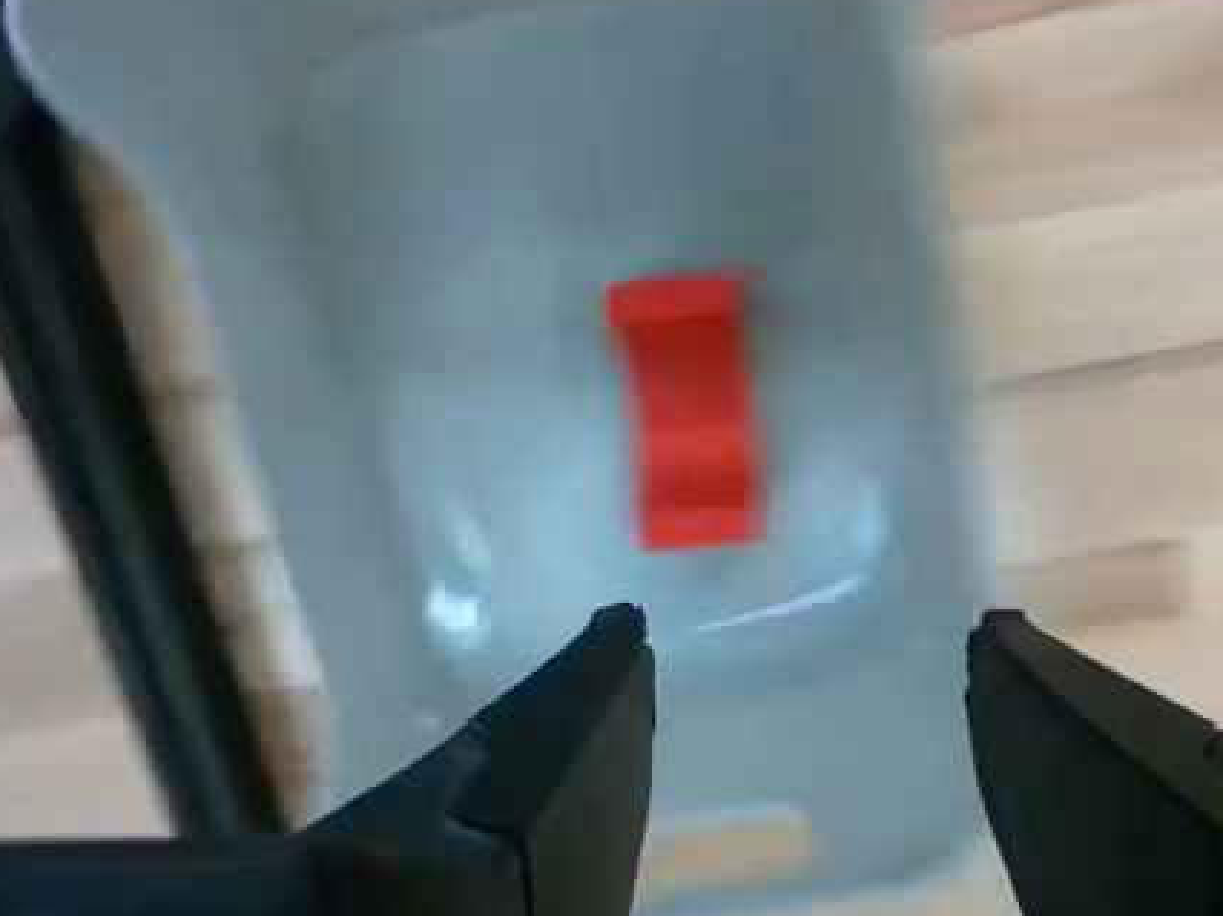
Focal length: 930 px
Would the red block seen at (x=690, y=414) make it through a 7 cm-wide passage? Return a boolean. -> True
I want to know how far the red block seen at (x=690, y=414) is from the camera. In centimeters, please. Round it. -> 22 cm.
